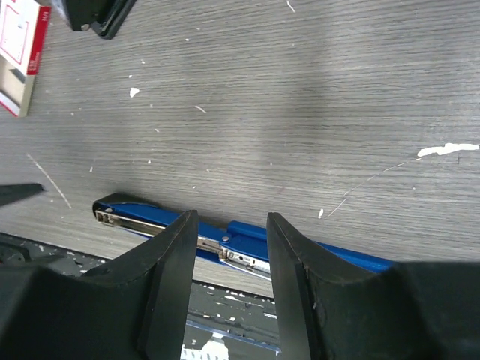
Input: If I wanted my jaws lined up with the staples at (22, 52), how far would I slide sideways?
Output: Left by 7.6 inches.
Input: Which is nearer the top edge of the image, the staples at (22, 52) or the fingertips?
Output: The staples at (22, 52).
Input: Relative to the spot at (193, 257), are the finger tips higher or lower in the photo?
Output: Higher.
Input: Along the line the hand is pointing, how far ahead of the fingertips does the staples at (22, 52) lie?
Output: 7.1 inches.
